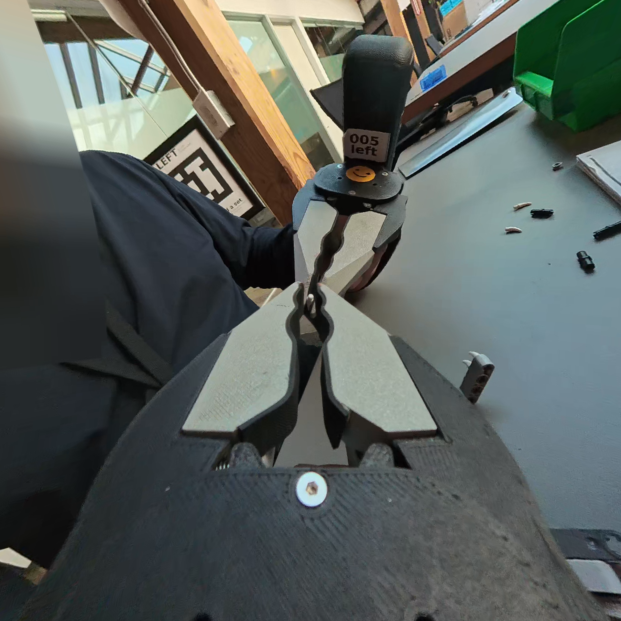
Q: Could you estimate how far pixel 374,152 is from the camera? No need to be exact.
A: 22 centimeters
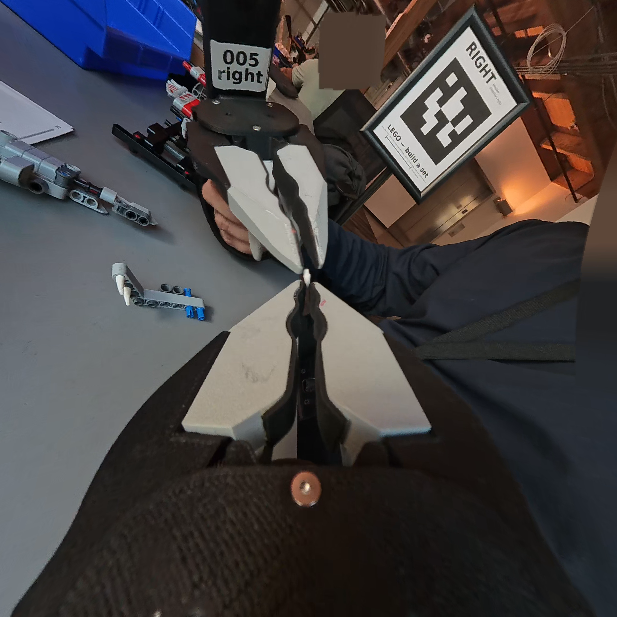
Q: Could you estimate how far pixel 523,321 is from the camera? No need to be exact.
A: 24 centimeters
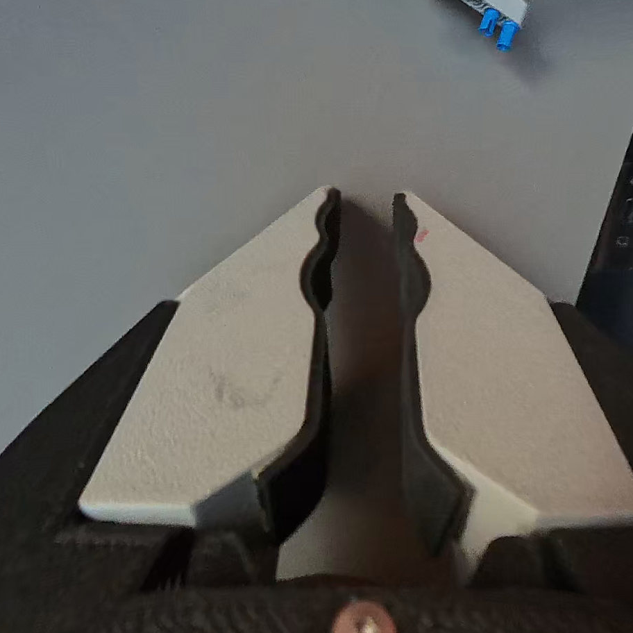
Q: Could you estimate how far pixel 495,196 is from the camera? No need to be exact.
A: 18 centimeters
